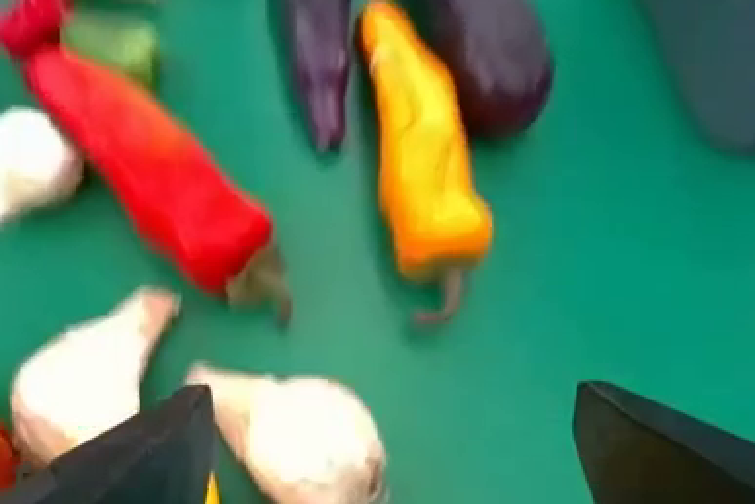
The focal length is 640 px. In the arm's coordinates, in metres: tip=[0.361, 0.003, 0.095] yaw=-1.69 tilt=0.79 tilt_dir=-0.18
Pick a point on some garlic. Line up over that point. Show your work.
Garlic: pixel (297, 444)
Spot straight below the gripper: (349, 490)
Gap right in the image ~ -0.015 m
Gap up in the image ~ 0.012 m
Image right, in the arm's axes = (cos(yaw), sin(yaw)) = (cos(-1.69), sin(-1.69)) = (-0.119, -0.993)
Image up, in the arm's axes = (-sin(yaw), cos(yaw)) = (0.993, -0.119)
Move = gap right * image right + gap up * image up = -0.015 * (-0.119, -0.993) + 0.012 * (0.993, -0.119) = (0.014, 0.013) m
New position = tip + move = (0.361, 0.003) + (0.014, 0.013) = (0.375, 0.016) m
Distance to move = sqrt(0.014**2 + 0.013**2) = 0.019 m
Lined up before moving (within 0.02 m)? 0.019 < 0.02, so yes
